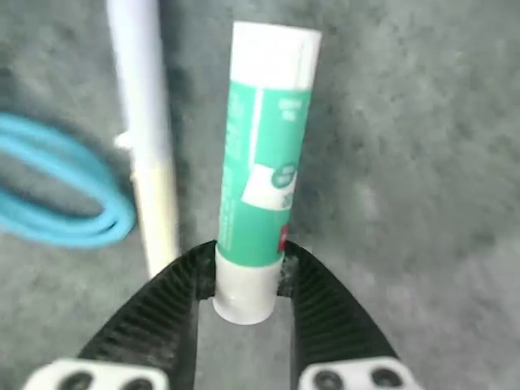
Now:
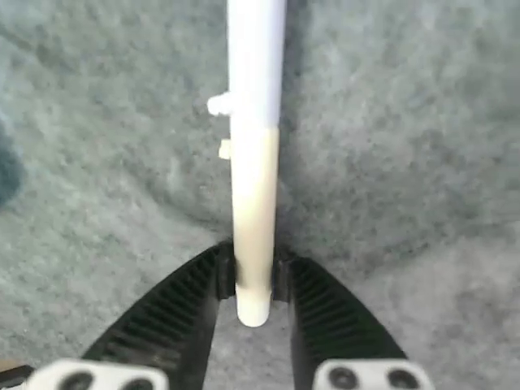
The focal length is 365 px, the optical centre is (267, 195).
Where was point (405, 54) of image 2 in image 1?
[482, 83]
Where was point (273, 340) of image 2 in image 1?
hidden
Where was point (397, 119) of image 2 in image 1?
[474, 133]
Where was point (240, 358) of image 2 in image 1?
hidden
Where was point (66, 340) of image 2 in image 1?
hidden
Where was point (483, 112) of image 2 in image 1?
out of view
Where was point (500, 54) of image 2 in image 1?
out of view
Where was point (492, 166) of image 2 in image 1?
out of view
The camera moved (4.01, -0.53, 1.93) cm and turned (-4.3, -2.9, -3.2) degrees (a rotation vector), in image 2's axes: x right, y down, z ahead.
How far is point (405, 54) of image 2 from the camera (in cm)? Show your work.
Same point in image 1: (482, 83)
Lens distortion: small
Corrected for the turn = (482, 83) rotated by (4.3, 2.9, 3.2) degrees = (521, 62)
Disparity in x = 521 - 405 = 116 px
Pixels from centre = 521 - 267 = 254 px
Depth = (focal length * move right - pixels from centre * move ahead) / disparity = (365 * 4.01 - 254 * 1.93) / 116 = (1463.65 - 490.22) / 116 = 973.43 / 116 = 8.4 cm
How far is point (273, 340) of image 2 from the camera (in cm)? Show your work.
Same point in image 1: hidden, so can't triangulate
Depth: about 14.0 cm
